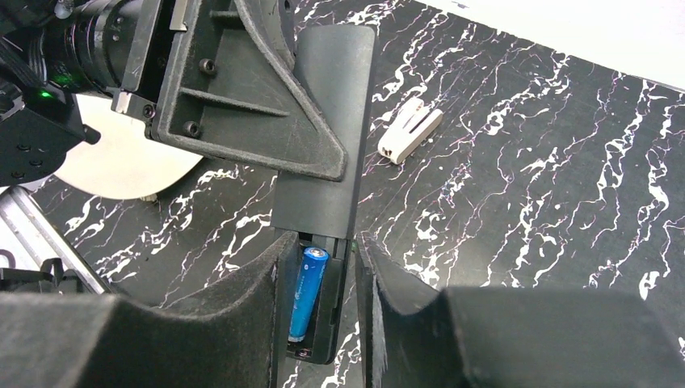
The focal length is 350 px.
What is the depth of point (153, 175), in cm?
50.3
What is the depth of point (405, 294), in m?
0.079
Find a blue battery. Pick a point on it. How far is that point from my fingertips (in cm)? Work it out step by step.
Where the fingertips would meet: pixel (324, 239), depth ≈ 14.9 cm
Blue battery: pixel (310, 276), depth ≈ 14.8 cm
Ahead = object depth - fingertip depth = 14.8 - 14.9 = -0.1 cm
Right of the fingertips ≈ -0.6 cm
Down from the fingertips ≈ 1.6 cm
Total distance = √(ahead² + right² + down²) = √((-0.1)² + (-0.6)² + 1.6²) = 1.7 cm
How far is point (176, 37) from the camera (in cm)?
15.2
